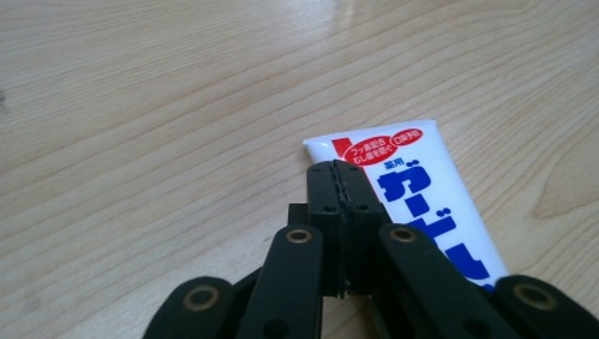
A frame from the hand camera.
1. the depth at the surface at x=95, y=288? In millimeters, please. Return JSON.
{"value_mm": 110}
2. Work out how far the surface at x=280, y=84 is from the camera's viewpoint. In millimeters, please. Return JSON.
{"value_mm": 153}
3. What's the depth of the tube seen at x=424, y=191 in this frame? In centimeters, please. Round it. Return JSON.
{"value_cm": 12}
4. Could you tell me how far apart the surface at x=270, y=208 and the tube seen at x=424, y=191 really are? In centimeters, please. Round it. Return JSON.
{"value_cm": 6}
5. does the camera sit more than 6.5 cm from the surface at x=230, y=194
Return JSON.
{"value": true}
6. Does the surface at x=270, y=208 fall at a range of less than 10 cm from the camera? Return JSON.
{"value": false}
